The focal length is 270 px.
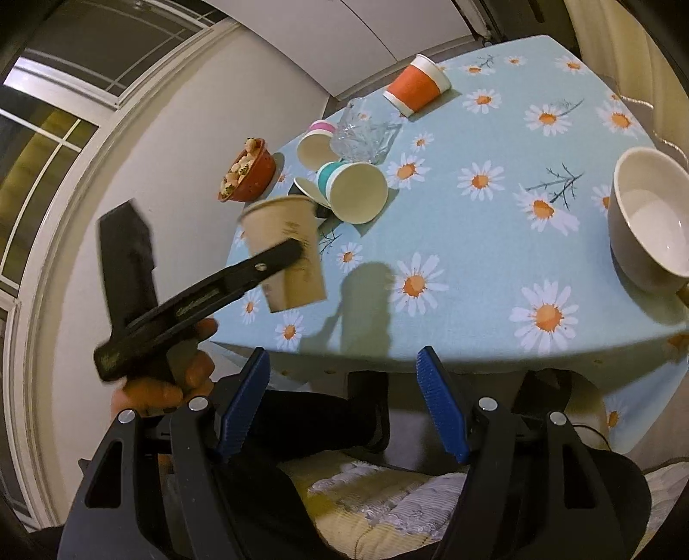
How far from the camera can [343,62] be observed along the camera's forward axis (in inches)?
45.97

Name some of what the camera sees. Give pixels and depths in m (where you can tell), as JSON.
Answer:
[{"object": "light blue daisy cloth", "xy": [495, 216], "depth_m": 0.216}, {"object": "clear glass", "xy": [362, 136]}, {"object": "grey mug", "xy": [650, 216]}]

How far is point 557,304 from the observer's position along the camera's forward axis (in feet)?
0.516

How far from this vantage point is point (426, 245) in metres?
0.260

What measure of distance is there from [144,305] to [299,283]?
118mm

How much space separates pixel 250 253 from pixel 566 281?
0.868 ft

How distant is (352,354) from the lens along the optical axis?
277 millimetres

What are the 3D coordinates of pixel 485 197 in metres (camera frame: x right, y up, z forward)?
(0.146, 0.090, 0.228)

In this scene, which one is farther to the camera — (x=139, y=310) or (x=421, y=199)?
(x=421, y=199)

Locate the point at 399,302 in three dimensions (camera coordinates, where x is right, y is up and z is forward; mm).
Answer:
(58, -16, 261)

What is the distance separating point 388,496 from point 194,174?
3.475 ft

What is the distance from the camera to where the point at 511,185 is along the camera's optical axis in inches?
8.26

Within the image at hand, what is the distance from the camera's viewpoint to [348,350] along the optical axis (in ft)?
0.927

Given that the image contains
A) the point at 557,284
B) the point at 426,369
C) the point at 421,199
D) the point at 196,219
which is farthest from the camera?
the point at 196,219

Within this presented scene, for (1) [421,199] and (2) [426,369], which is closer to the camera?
(2) [426,369]

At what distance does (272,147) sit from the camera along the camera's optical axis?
1076 millimetres

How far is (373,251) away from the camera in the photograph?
30.4 centimetres

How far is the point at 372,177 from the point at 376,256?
0.304 ft
